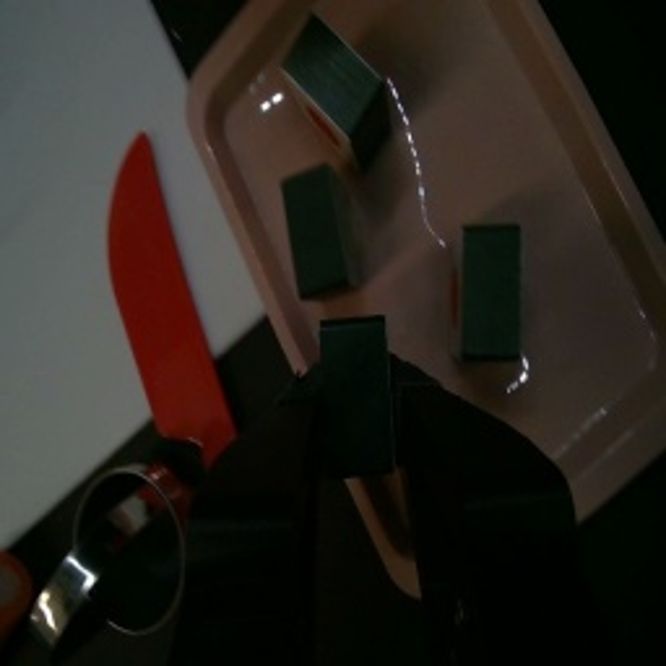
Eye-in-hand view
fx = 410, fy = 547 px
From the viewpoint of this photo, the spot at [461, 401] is 104 millimeters away.
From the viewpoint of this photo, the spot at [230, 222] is 189 millimeters away.
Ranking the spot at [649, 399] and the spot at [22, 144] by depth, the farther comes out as the spot at [22, 144].
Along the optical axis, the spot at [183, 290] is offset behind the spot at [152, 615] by 26 millimeters.
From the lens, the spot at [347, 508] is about 188 millimeters away.
